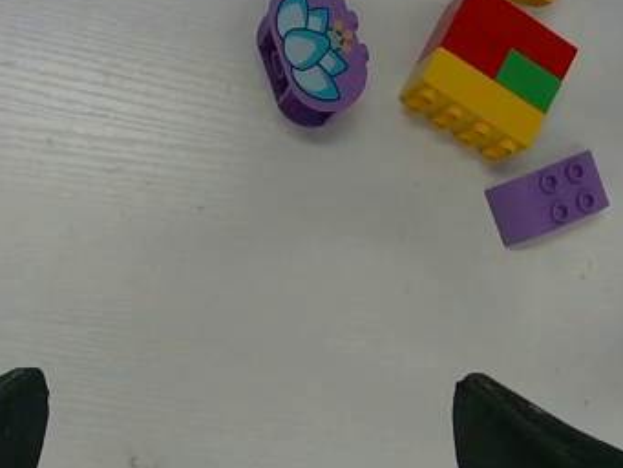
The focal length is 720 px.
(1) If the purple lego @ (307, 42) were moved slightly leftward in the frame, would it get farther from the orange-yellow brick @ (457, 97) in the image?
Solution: Yes.
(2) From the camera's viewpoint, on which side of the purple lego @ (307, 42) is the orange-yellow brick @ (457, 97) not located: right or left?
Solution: Left.
